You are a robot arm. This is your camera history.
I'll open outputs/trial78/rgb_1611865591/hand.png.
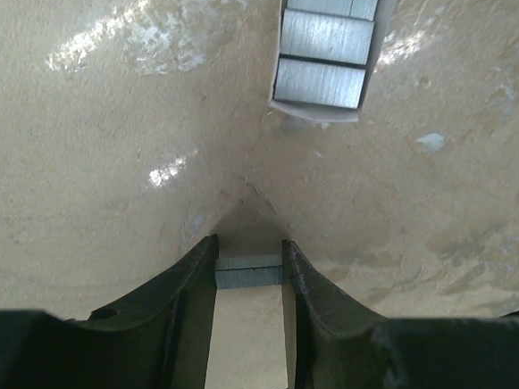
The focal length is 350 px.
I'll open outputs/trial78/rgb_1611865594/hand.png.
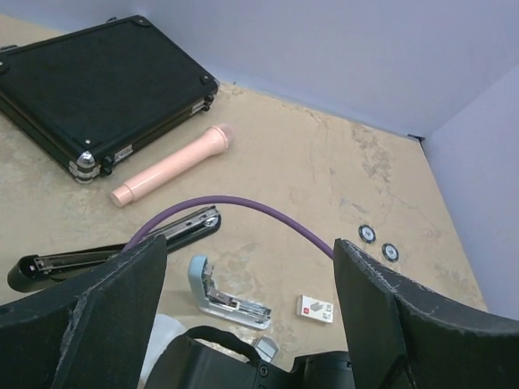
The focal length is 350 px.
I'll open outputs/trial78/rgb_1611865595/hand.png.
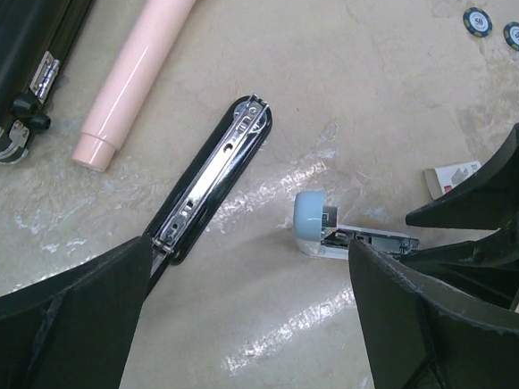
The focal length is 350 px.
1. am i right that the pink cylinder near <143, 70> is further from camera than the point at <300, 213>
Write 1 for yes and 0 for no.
1
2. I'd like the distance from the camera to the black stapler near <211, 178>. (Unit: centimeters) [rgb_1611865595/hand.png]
26.5 cm
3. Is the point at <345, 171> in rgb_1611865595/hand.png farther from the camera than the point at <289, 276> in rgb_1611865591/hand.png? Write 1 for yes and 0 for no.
1
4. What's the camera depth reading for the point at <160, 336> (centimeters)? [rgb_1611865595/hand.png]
26.0 cm
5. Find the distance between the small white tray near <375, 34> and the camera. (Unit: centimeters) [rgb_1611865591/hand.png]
10.1 cm
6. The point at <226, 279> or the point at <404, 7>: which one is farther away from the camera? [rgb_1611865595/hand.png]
The point at <404, 7>
